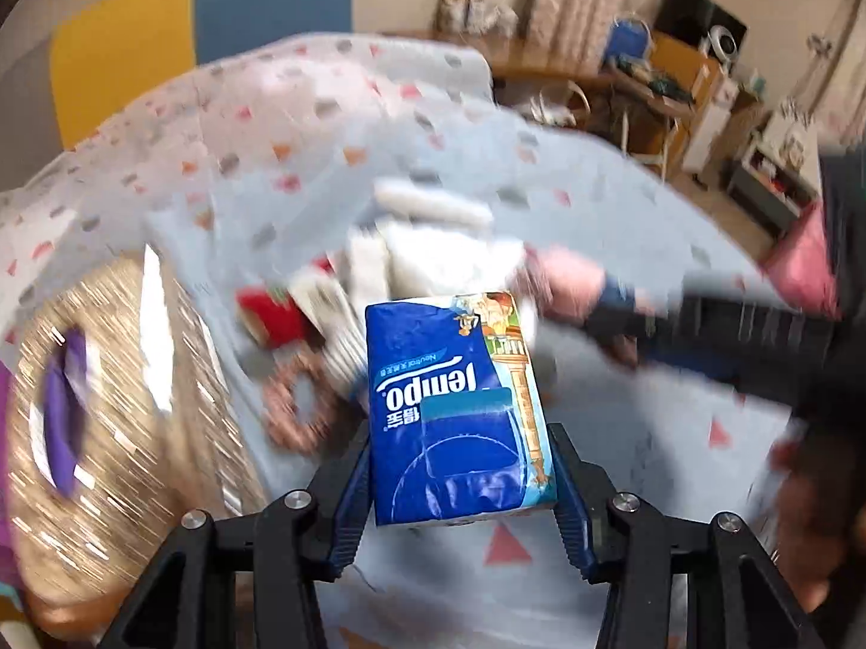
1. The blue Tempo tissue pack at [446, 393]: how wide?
50 millimetres.
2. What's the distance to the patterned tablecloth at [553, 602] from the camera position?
157 millimetres.
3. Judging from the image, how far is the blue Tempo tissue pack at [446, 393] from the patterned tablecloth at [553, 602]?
150 millimetres.
